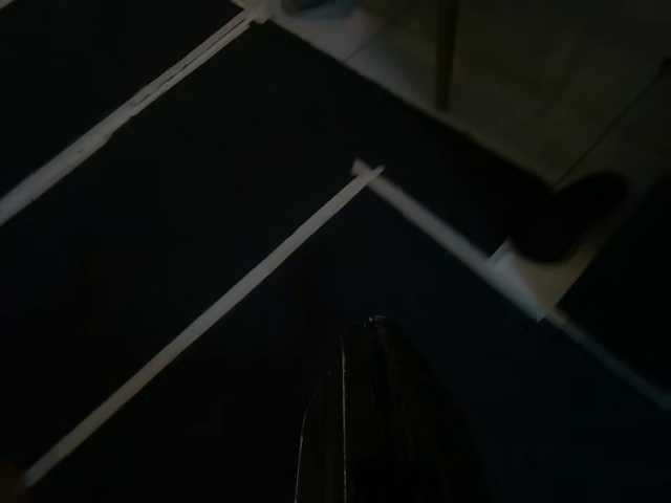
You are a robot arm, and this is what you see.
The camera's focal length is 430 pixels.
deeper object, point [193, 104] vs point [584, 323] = point [193, 104]
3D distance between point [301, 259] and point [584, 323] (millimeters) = 413
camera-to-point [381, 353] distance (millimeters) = 88
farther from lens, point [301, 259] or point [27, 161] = point [27, 161]
